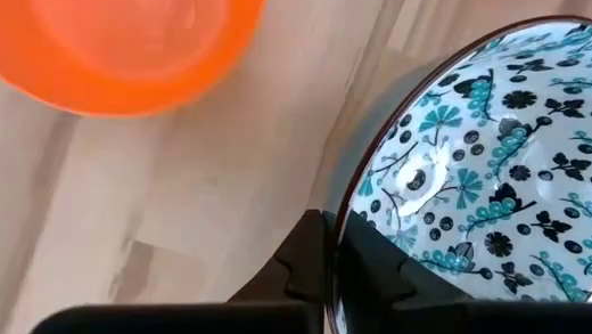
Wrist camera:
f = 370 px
(1) Find the real distance, not the image one, between the surface at (149, 102) and the surface at (333, 76). (in centimetres) Just the number.
Solution: 9.6
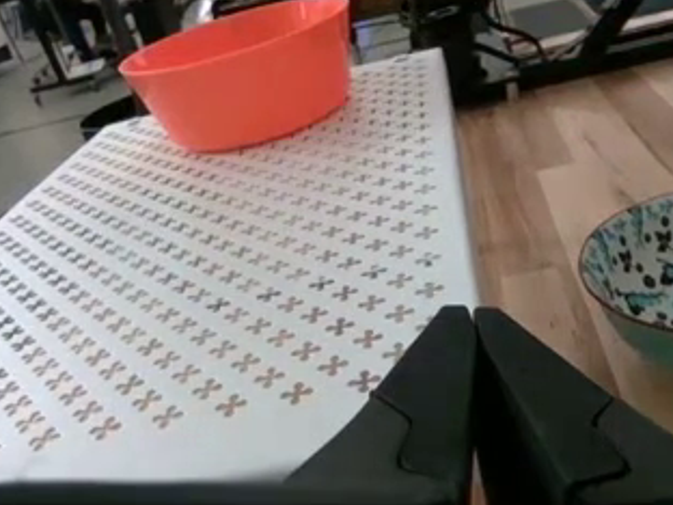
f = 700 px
(2) Find the real distance, not the image one, between the surface at (214, 285) and the surface at (486, 223). (in centimetres) Just the number.
Solution: 31.3
